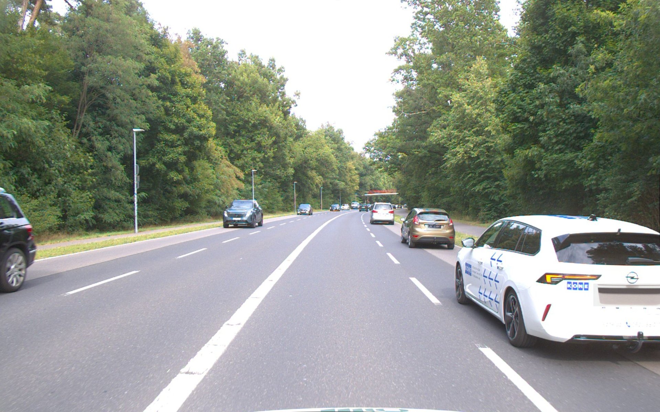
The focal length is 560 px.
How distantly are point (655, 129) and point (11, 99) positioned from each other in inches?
922

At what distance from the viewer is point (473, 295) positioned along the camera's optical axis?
8.20 metres

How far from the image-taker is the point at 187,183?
47.8 m

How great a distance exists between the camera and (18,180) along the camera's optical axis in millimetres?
23612

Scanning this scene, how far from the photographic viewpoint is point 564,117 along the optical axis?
24.9 m

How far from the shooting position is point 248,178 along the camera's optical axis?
72782 mm

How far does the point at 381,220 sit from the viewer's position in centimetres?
4319

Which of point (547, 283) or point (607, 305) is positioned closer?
point (607, 305)

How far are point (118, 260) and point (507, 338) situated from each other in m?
10.9

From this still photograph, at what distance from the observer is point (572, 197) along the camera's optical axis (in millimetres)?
35601

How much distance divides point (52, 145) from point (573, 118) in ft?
78.5

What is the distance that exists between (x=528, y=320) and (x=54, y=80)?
30319mm

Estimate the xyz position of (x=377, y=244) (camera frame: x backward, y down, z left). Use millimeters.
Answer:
(-21913, 1585, -1675)

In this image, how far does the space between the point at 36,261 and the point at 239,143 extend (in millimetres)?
64148

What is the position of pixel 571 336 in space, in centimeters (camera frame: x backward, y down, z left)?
(-496, 114, -211)

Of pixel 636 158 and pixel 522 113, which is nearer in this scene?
pixel 636 158

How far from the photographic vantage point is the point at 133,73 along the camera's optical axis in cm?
3035

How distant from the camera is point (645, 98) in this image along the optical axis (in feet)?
54.3

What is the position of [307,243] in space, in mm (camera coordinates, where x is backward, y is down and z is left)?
(-21567, 1530, 1093)

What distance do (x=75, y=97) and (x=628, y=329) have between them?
1293 inches

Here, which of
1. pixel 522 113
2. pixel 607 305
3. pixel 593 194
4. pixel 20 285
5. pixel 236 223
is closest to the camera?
pixel 607 305

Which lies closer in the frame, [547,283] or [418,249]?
[547,283]

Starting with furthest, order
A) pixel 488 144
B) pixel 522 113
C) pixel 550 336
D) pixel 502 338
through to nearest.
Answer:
pixel 488 144 → pixel 522 113 → pixel 502 338 → pixel 550 336
